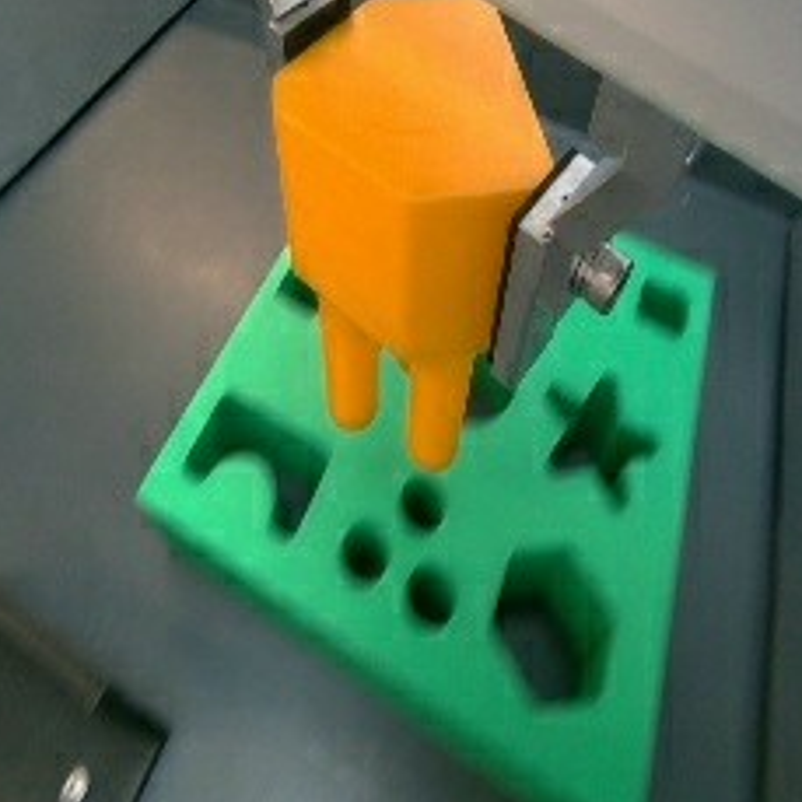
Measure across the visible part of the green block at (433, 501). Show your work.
Physical size ≈ 24.2 cm
Edges: (155, 464), (679, 534)
Size in the image = sqrt((679 - 155)^2 + (534 - 464)^2) = 529 px
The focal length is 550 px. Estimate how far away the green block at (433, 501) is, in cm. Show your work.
Depth = focal length * physical size / size in the image = 550 * 24.2 / 529 = 25.2 cm
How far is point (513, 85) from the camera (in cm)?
12.5
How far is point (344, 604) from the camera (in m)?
0.23
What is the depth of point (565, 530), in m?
0.24
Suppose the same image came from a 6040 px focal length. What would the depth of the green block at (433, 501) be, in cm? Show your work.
Depth = focal length * physical size / size in the image = 6040 * 24.2 / 529 = 276.3 cm
